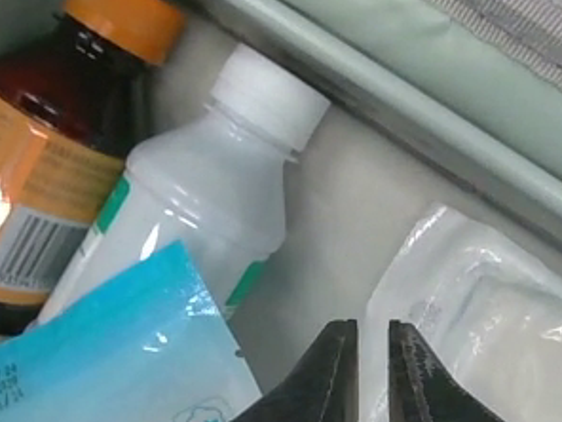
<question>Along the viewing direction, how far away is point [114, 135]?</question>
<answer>About 20.2 centimetres.</answer>
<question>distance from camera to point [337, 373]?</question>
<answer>About 11.1 centimetres.</answer>
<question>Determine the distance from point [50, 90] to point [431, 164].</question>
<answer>About 10.3 centimetres.</answer>
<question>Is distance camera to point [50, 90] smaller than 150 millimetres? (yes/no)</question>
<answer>No.</answer>
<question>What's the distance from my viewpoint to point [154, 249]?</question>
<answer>About 18.6 centimetres.</answer>
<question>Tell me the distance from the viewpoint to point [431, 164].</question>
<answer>About 21.5 centimetres.</answer>
